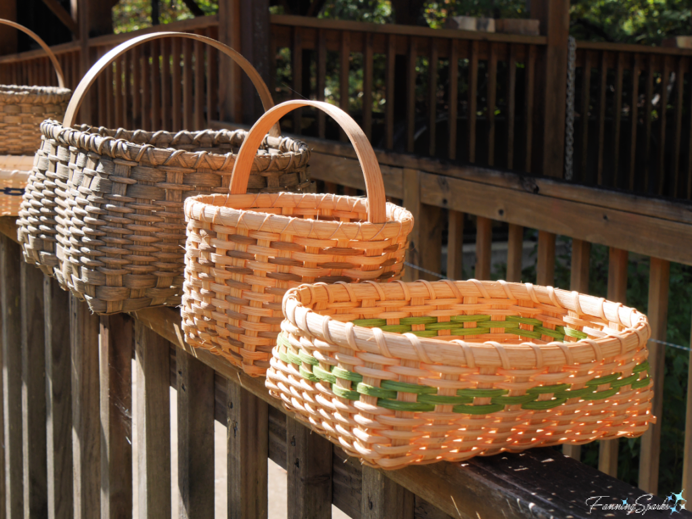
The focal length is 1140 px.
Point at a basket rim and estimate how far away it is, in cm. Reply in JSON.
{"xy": [459, 345], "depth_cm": 103.7}
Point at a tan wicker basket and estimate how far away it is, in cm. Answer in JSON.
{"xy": [460, 368], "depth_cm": 103.9}
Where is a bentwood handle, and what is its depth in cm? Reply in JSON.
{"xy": [151, 37], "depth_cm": 179.2}
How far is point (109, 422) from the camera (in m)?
2.07
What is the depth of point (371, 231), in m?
1.30
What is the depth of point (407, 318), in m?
1.30
